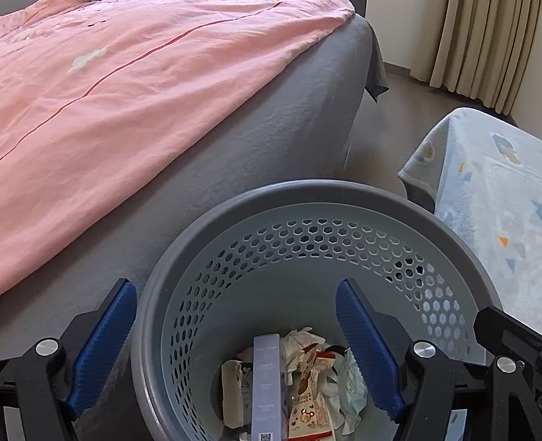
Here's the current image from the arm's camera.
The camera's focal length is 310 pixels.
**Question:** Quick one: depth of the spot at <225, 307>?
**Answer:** 299 mm.

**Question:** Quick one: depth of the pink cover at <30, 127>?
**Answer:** 222 mm.

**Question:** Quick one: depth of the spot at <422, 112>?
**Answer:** 1442 mm.

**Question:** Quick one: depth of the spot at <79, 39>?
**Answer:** 357 mm.

